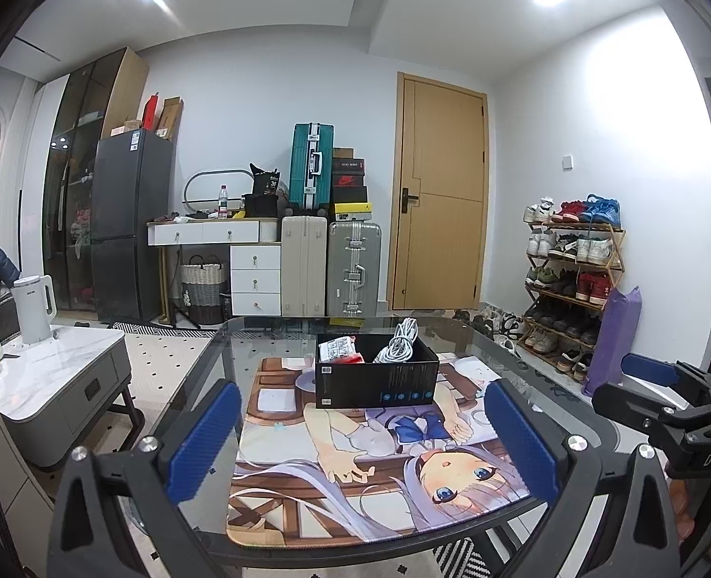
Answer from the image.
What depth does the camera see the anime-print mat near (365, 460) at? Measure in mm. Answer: Roughly 289 millimeters
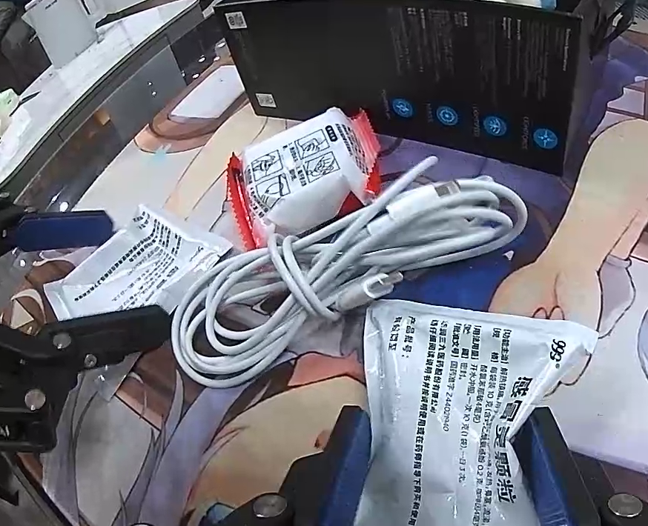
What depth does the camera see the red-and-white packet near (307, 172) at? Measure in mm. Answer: Roughly 173 millimeters
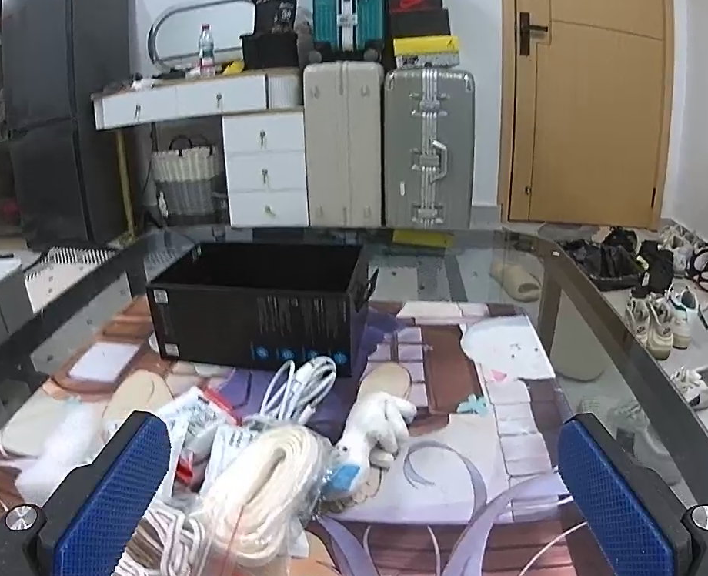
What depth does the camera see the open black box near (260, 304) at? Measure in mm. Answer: Roughly 360 millimeters
